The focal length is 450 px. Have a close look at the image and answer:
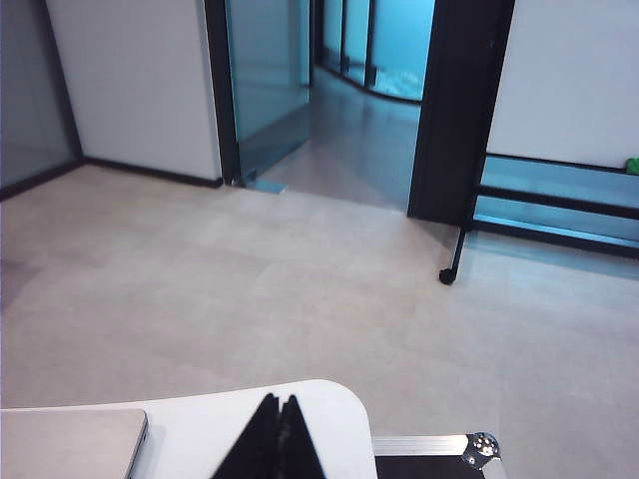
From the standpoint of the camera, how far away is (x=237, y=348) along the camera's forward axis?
1.480 metres

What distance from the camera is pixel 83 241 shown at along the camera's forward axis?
2.050 m

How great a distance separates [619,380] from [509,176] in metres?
0.857

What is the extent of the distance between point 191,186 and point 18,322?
1.236 m

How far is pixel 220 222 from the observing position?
2241mm

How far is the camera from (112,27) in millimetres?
2354

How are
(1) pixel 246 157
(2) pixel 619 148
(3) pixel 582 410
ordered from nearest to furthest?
(3) pixel 582 410
(2) pixel 619 148
(1) pixel 246 157

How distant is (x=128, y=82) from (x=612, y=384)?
2.582m

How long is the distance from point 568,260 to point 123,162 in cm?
249.5

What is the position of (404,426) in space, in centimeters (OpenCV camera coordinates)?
(21.5, 51.2, 123.7)

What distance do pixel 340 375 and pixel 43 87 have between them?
7.742ft

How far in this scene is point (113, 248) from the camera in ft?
6.571

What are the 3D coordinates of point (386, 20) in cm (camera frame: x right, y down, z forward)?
(58.1, -206.0, 431.5)

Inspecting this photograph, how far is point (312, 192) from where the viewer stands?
2583 mm

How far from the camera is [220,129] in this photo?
2.470 m

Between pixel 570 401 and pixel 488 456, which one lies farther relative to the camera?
pixel 570 401

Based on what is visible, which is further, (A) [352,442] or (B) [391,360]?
(B) [391,360]

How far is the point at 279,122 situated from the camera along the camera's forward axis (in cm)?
295.7

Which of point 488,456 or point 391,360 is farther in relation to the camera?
point 391,360

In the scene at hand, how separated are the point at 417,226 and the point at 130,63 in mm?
1736

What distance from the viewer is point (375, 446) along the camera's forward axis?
0.618 m

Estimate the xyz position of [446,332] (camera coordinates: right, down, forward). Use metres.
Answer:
(0.420, 0.328, 1.573)

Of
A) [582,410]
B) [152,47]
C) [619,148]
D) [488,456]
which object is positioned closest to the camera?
[488,456]
